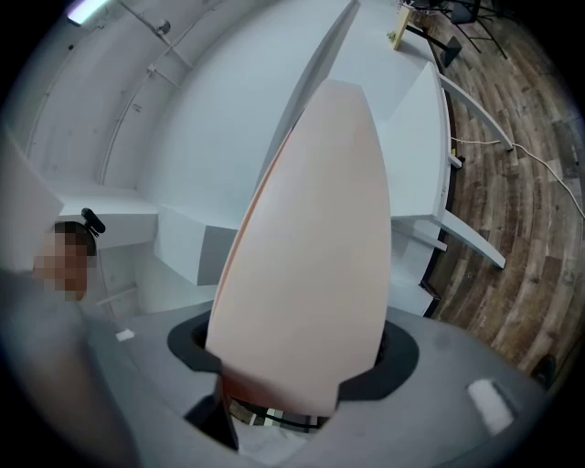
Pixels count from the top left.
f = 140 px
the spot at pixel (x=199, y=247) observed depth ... 0.750 metres.
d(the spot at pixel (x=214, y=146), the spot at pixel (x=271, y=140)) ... 0.470 metres.
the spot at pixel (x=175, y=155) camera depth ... 0.954 metres.
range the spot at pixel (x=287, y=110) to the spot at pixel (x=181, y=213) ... 1.008 metres.
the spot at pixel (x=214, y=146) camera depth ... 0.870 metres.
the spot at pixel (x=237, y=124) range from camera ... 0.824 metres.
